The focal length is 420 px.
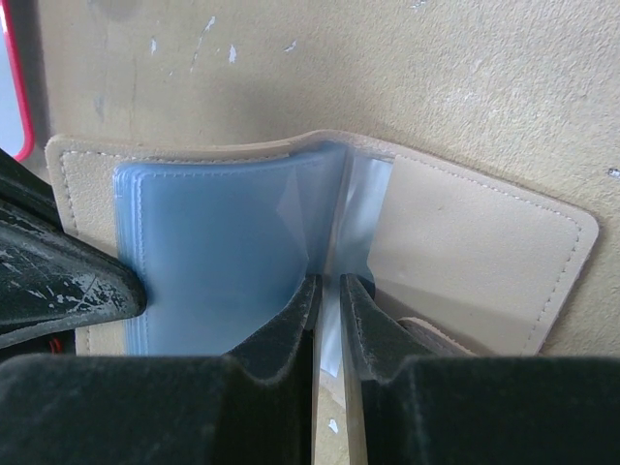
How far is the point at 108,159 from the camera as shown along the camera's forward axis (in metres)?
0.107

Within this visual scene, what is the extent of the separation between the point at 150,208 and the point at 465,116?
0.089 meters

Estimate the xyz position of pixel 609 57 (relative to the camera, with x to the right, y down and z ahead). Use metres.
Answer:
(0.068, -0.040, 0.091)

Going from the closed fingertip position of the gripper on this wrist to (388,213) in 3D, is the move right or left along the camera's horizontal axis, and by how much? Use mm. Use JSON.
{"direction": "right", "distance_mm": 18}

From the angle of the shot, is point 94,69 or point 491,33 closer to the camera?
point 491,33

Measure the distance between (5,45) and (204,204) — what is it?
339 millimetres

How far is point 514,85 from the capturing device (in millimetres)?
106

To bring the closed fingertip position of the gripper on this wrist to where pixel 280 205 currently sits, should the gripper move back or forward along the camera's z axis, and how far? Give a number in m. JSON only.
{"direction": "back", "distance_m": 0.024}

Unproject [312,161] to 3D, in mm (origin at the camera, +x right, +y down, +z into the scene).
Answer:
(1, -22, 130)

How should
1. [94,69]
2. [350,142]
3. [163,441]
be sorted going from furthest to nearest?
1. [94,69]
2. [350,142]
3. [163,441]

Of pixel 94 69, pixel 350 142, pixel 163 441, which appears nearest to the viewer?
pixel 163 441

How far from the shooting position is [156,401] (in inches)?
1.28

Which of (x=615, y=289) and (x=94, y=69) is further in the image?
(x=94, y=69)

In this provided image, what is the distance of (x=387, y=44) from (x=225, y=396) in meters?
0.124

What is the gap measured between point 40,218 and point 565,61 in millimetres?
138

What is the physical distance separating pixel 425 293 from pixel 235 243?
0.201ft

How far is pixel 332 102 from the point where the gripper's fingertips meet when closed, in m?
0.064

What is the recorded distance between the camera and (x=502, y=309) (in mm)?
117

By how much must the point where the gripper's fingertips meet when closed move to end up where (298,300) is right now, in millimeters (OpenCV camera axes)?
(-10, 1, -35)

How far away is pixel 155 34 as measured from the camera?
8.95 inches

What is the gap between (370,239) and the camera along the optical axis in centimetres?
14.1

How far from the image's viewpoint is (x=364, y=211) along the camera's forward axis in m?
0.141

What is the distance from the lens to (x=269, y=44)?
0.168 m

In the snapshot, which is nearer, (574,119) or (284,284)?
(574,119)

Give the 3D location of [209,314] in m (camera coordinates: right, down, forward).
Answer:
(-0.030, 0.025, 0.127)

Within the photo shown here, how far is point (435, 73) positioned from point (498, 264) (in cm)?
5.8

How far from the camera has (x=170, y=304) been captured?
0.398 feet
